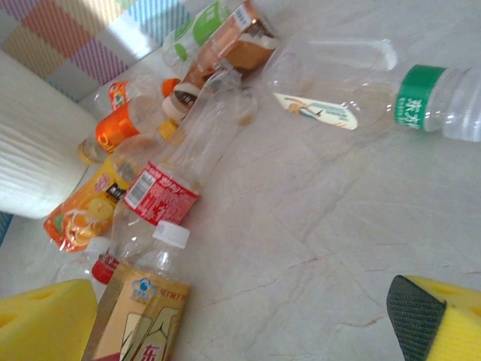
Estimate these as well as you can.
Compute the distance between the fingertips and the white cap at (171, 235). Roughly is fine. About 17 centimetres.
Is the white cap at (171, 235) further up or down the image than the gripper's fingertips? Up.
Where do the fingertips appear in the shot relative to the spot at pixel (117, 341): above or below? Above.
